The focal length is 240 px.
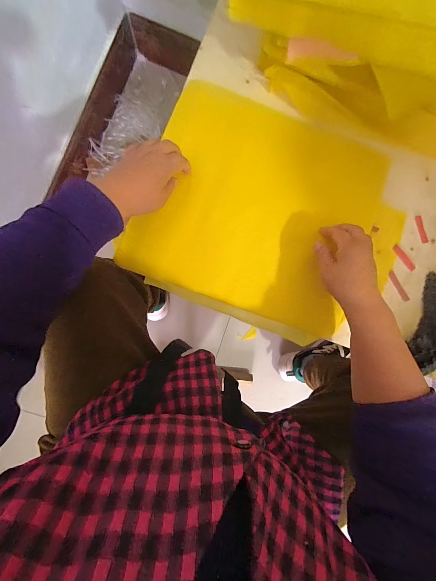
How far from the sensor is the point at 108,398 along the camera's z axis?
0.982ft

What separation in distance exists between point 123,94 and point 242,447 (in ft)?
3.420

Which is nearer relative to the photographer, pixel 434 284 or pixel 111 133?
pixel 434 284

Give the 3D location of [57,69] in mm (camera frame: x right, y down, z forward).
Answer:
(-383, -528, 564)

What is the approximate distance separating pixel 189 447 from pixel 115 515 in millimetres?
66

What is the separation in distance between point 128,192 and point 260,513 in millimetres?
328

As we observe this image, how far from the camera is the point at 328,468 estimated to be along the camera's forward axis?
0.336m

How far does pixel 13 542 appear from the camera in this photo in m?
0.122

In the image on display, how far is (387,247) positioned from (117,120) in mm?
869

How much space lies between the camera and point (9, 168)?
0.550 metres

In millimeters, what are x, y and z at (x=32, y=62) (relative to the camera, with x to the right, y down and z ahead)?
(-401, -492, 510)

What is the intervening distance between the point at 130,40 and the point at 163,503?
1.141 meters

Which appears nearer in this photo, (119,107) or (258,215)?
(258,215)

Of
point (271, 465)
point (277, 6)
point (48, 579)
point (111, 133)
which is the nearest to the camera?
point (48, 579)

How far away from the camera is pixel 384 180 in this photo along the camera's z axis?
1.277ft

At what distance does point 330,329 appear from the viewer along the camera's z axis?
37.3 cm

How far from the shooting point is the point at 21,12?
462 mm

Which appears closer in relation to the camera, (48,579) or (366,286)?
(48,579)

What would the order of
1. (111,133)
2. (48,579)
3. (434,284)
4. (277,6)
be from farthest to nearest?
(111,133), (434,284), (277,6), (48,579)

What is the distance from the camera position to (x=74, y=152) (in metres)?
0.696

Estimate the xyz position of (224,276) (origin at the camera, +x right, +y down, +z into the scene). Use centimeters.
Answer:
(1.0, -2.2, 37.0)

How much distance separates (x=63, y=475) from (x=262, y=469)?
0.148m

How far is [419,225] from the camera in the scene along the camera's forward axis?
0.398 metres
